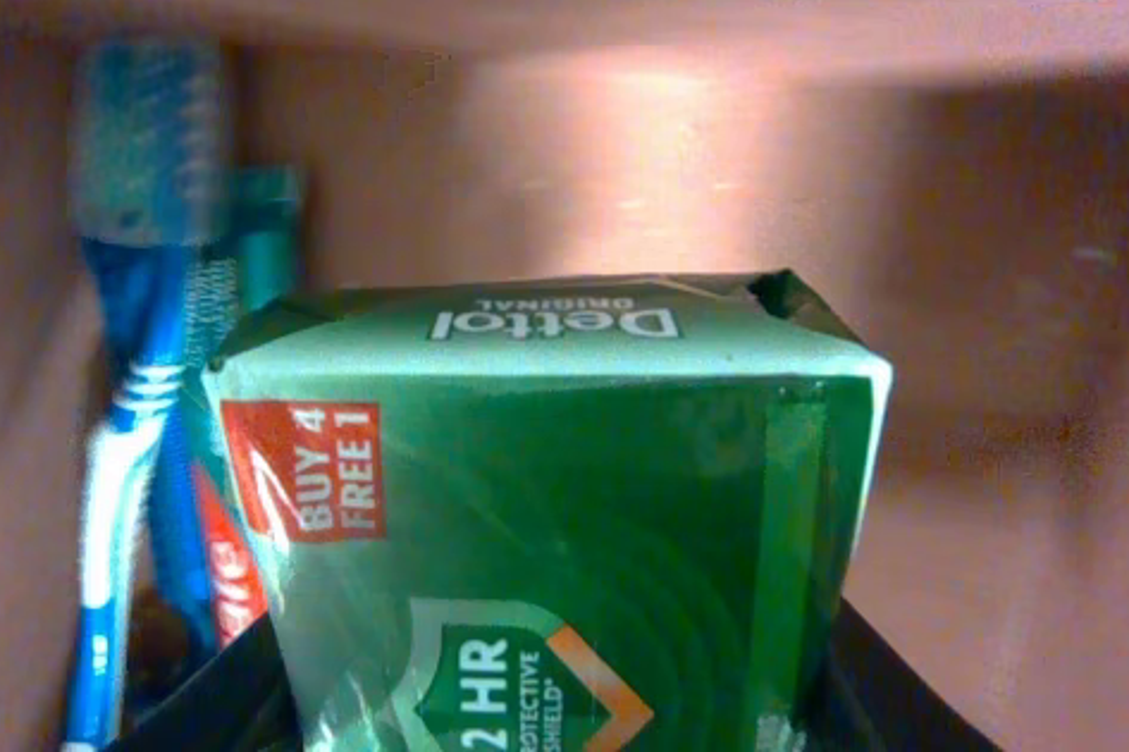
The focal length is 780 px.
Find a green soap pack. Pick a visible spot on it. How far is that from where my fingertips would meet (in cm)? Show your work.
Where the fingertips would meet: at (516, 604), depth: about 9.5 cm
Green soap pack: at (554, 461), depth: about 5.7 cm
Ahead = object depth - fingertip depth = 5.7 - 9.5 = -3.8 cm
Right of the fingertips: about 0.3 cm
Down from the fingertips: about -2.4 cm
Straight-line distance = sqrt(ahead^2 + right^2 + down^2) = sqrt((-3.8)^2 + 0.3^2 + (-2.4)^2) = 4.5 cm
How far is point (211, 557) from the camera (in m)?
0.152
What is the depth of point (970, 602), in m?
0.147
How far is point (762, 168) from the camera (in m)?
0.135
